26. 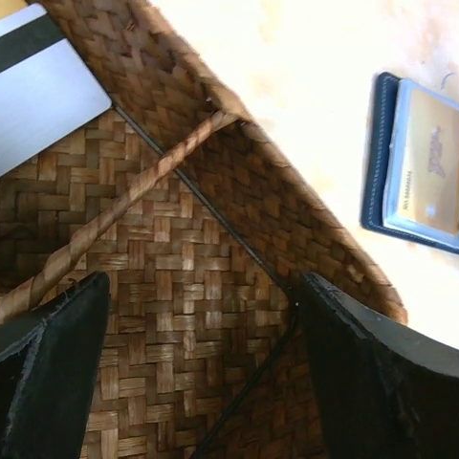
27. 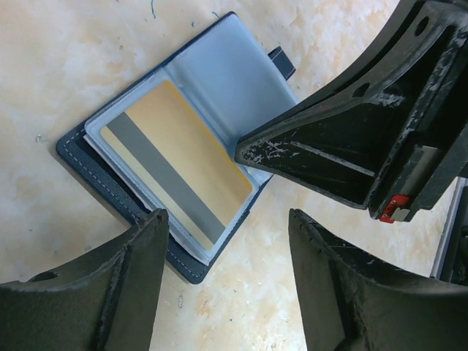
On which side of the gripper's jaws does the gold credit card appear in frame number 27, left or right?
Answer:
Left.
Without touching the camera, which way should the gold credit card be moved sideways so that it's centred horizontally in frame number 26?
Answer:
Left.
